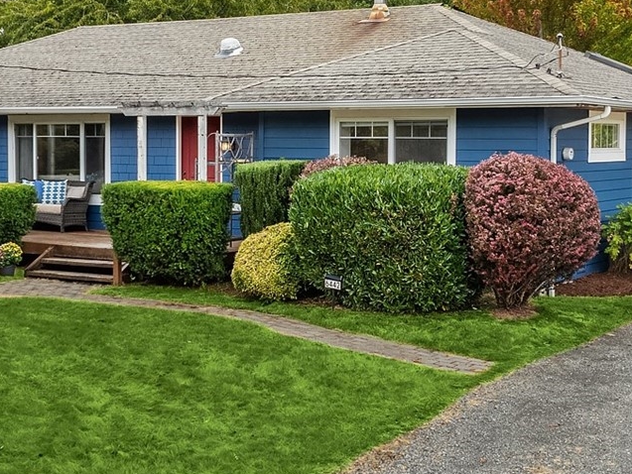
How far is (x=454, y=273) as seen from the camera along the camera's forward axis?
11.9m

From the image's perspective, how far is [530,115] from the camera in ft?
45.9

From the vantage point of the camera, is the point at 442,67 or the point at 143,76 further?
the point at 143,76

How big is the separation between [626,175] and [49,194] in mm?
10303

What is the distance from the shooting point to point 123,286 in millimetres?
14050

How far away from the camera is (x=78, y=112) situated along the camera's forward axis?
17570 mm

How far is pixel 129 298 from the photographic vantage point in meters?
12.9

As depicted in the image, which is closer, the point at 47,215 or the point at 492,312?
the point at 492,312

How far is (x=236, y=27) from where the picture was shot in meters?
21.3

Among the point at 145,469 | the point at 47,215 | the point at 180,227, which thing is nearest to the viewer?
the point at 145,469

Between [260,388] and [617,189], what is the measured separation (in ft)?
29.7

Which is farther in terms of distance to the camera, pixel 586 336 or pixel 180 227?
pixel 180 227

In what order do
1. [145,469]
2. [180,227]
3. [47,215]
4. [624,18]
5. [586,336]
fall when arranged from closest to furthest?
[145,469], [586,336], [180,227], [47,215], [624,18]

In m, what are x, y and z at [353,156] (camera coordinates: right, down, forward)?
(0.58, -1.30, 15.36)

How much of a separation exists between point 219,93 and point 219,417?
9.67 m

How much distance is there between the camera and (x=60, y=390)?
852 cm

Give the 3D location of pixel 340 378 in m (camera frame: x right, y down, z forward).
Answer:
(0.22, 1.34, 9.25)

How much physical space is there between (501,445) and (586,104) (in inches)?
278

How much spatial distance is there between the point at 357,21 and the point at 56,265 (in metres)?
8.75

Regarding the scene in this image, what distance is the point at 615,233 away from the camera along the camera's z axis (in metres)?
15.3

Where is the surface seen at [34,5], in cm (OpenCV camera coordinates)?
(-897, -737, 2979)

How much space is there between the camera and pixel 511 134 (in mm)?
14181

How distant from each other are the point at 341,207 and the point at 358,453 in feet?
16.1
